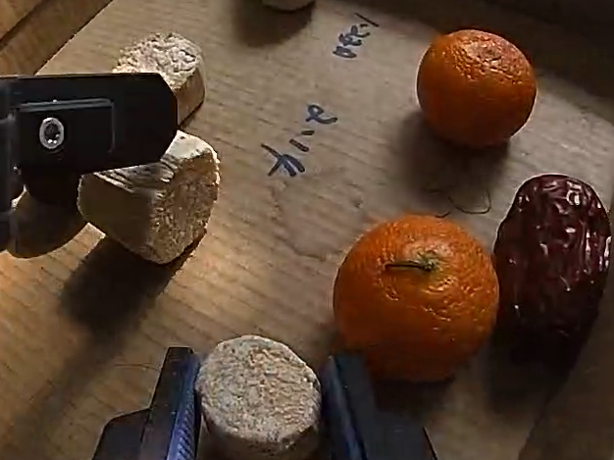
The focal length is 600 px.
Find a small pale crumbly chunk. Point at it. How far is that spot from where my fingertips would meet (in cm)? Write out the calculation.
Where the fingertips would meet: pixel (260, 374), depth: about 12.9 cm
Small pale crumbly chunk: pixel (158, 206), depth: about 13.2 cm
Ahead = object depth - fingertip depth = 13.2 - 12.9 = 0.3 cm
Right of the fingertips: about -2.2 cm
Down from the fingertips: about -3.7 cm
Straight-line distance = sqrt(ahead^2 + right^2 + down^2) = sqrt(0.3^2 + (-2.2)^2 + (-3.7)^2) = 4.3 cm
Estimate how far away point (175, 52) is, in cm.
17.4
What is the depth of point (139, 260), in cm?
15.6
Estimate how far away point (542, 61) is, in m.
0.18
